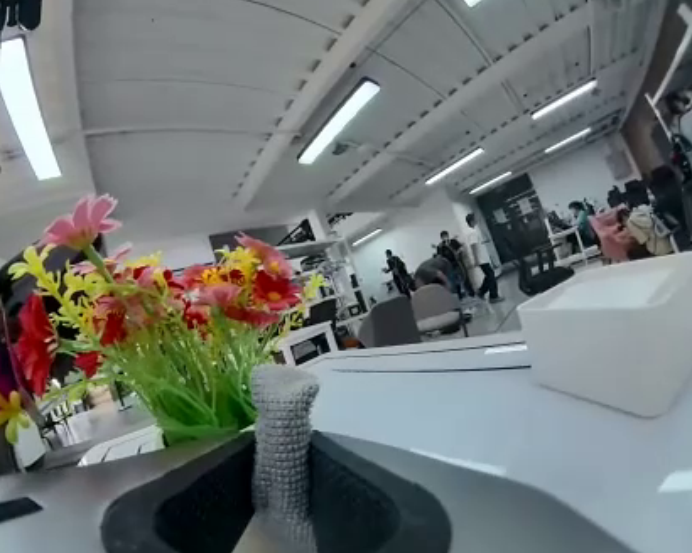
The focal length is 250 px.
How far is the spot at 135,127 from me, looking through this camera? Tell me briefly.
1.59 m, roughly.

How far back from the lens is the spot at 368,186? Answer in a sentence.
That's 4.87 m.

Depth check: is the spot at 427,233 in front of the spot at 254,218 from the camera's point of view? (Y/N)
N

